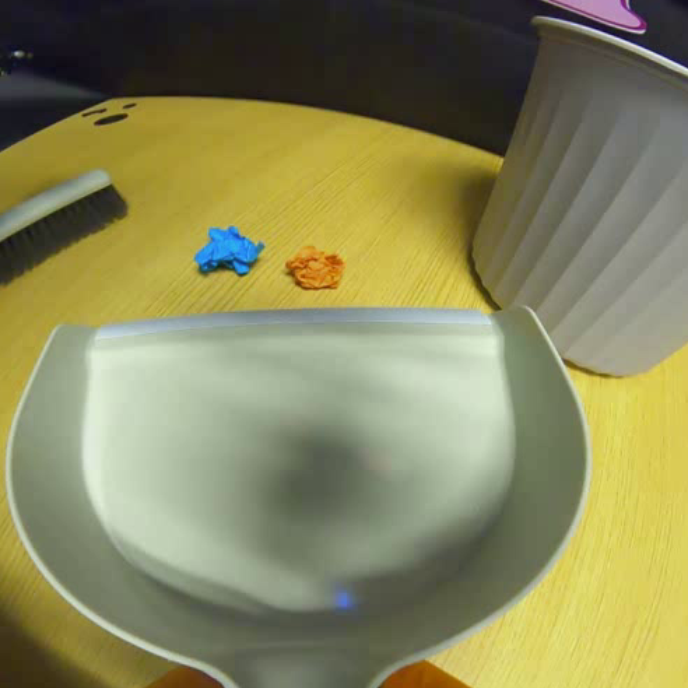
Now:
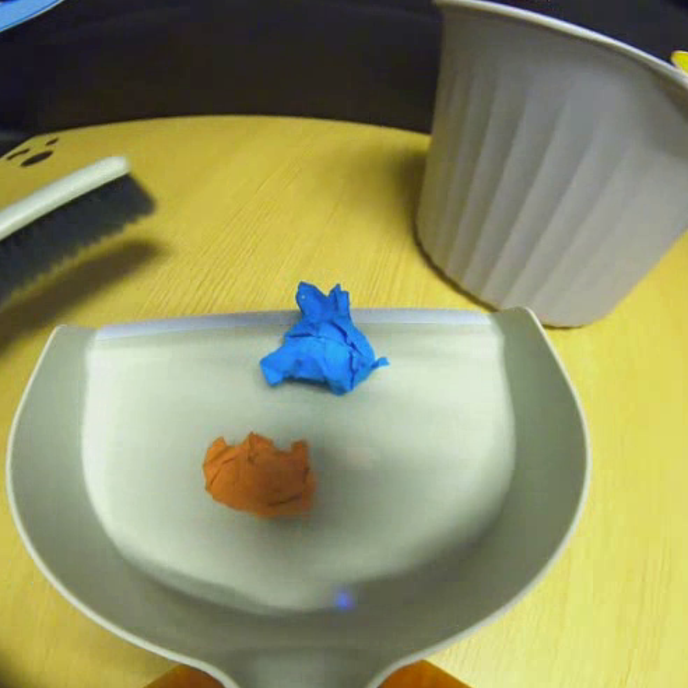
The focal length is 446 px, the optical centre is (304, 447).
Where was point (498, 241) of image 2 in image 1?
[553, 273]
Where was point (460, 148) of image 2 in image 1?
[533, 174]
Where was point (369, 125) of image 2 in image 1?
[445, 138]
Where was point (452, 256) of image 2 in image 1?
[502, 282]
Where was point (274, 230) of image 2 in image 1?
[335, 226]
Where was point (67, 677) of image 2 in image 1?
hidden
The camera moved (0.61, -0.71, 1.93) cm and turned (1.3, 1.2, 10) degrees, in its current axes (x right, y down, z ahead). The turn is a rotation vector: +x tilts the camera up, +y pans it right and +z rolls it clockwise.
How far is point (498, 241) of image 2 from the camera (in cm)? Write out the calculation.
In image 1: (553, 273)
Lens distortion: too large to triangulate
Estimated depth ≈ 20.3 cm
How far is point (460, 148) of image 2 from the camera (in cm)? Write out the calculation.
In image 1: (533, 174)
Lens distortion: too large to triangulate
Estimated depth ≈ 17.2 cm
